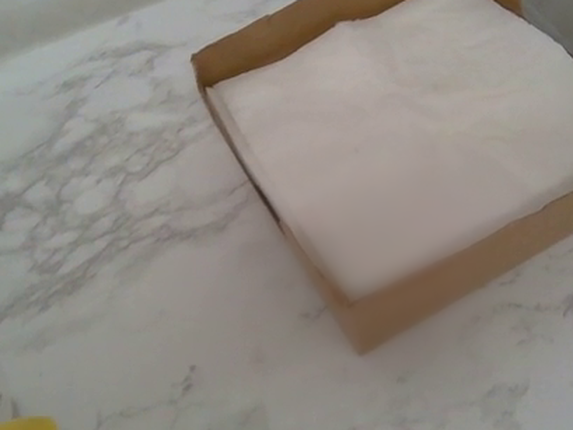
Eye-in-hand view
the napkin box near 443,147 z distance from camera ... 30.3 cm
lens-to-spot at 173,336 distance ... 31.0 cm
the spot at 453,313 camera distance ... 28.1 cm
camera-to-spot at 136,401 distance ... 29.3 cm
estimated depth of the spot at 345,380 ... 27.3 cm
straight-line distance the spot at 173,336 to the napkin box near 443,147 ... 18.4 cm
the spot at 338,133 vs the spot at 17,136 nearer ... the spot at 338,133
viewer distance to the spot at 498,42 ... 33.8 cm
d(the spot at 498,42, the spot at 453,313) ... 17.5 cm
